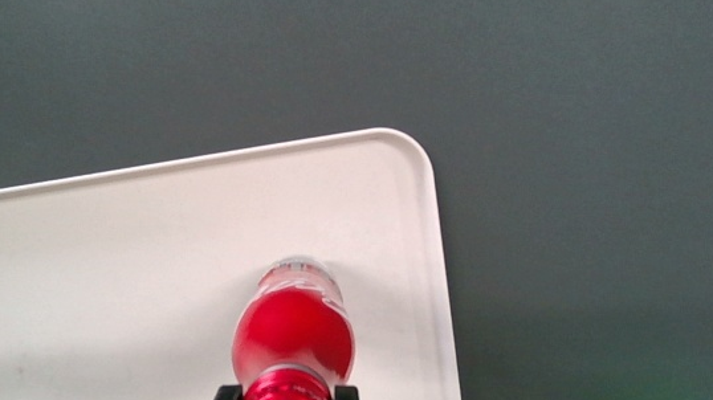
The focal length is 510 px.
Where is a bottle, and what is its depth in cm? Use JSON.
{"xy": [294, 338], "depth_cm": 18.4}
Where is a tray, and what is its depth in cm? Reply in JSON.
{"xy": [66, 307], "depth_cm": 35.3}
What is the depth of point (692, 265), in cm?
34.9
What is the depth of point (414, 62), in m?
0.33
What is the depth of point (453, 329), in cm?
35.8
